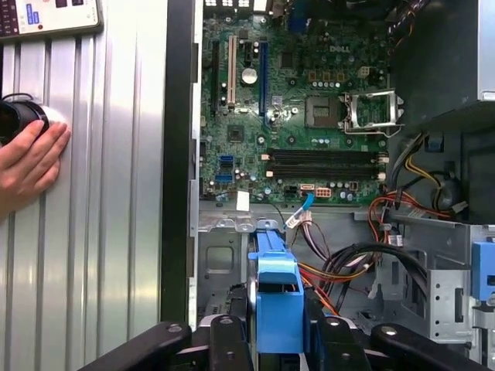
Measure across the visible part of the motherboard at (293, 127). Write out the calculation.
Actual size ≈ 24.0 cm
Edges: (292, 201), (296, 19)
Size in the image = √((296 − 292)² + (201 − 19)²) = 182 px
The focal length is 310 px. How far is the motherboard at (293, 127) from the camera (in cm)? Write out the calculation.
Depth = focal length × actual size / size in the image = 310 × 24.0 / 182 = 40.9 cm
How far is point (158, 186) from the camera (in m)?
0.41
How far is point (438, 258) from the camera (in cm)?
29.8
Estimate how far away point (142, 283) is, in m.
0.41
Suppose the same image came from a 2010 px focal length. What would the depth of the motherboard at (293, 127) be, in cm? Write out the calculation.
Depth = focal length × actual size / size in the image = 2010 × 24.0 / 182 = 265.1 cm
